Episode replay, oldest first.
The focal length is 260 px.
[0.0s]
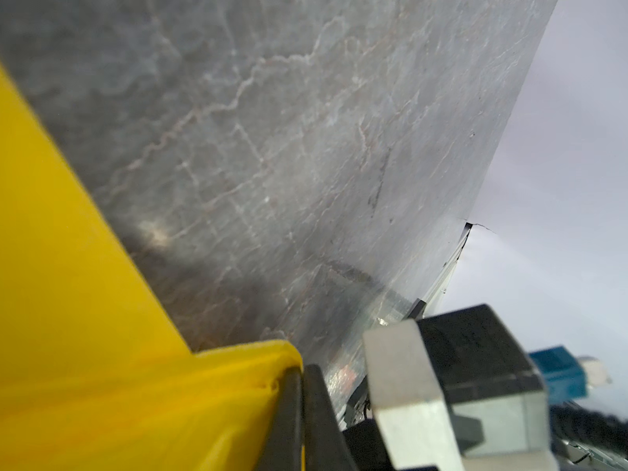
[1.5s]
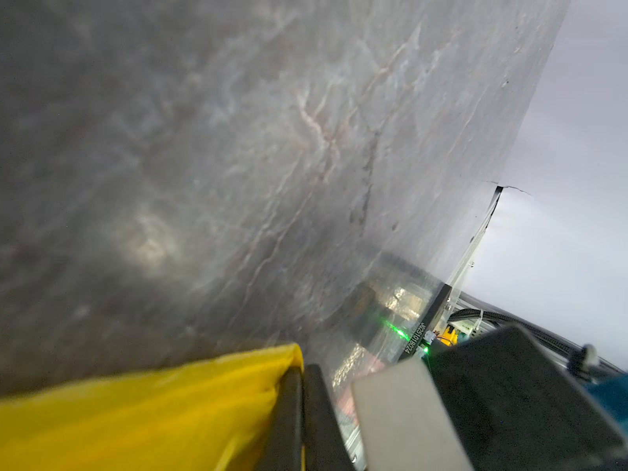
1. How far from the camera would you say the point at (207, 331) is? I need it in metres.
0.056 meters
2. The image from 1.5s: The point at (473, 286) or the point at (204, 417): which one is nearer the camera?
the point at (204, 417)
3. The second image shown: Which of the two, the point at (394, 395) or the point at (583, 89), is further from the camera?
the point at (583, 89)
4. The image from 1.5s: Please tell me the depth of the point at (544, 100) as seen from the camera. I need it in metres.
0.364 meters
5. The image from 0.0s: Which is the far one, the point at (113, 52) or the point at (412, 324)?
the point at (412, 324)
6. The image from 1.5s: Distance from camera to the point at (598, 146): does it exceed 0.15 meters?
yep
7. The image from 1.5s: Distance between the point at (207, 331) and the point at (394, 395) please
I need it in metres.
0.048 meters
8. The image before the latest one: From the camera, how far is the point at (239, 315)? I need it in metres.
0.093 meters
